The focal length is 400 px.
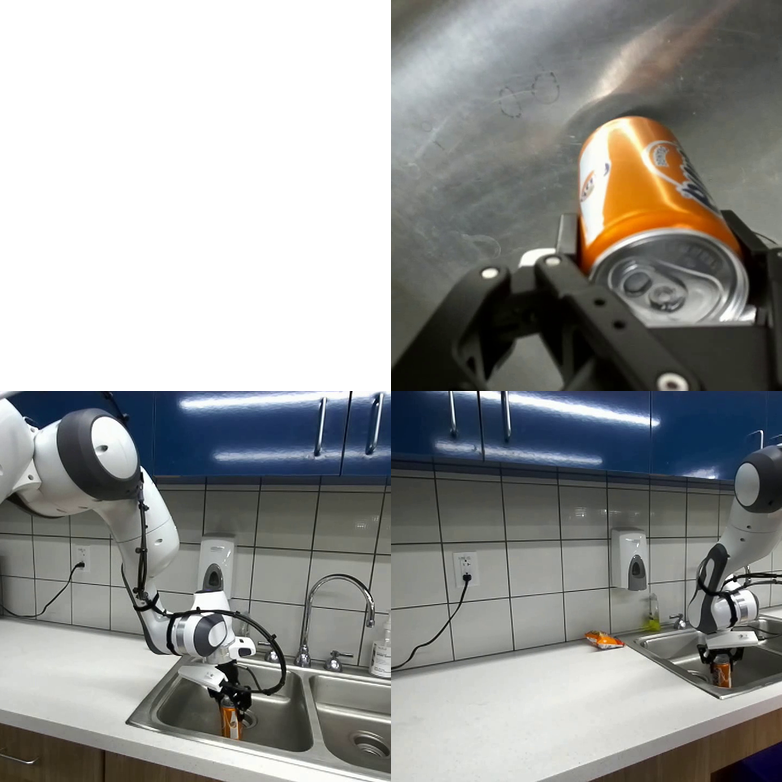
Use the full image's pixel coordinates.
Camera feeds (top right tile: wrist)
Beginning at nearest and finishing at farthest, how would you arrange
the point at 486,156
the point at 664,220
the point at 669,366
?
the point at 669,366 < the point at 664,220 < the point at 486,156

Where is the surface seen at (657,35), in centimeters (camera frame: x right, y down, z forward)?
(3.5, -8.0, 19.7)

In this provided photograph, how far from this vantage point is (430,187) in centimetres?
25.7

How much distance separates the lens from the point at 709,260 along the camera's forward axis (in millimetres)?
130

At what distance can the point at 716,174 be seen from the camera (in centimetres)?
23.9

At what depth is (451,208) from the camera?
265mm

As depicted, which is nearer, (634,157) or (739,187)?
(634,157)

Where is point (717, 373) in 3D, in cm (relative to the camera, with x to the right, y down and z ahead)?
(2.6, 3.6, 8.1)

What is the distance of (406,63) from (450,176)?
72 millimetres

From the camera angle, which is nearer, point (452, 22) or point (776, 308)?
point (776, 308)

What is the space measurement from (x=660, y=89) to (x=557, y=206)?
9.9cm

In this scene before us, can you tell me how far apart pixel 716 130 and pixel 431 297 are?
22.7cm

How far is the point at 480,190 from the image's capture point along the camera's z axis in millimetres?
257

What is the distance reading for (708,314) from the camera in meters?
0.139

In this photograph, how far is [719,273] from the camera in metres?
0.132

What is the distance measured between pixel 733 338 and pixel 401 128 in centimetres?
21.7

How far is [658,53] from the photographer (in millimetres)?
202
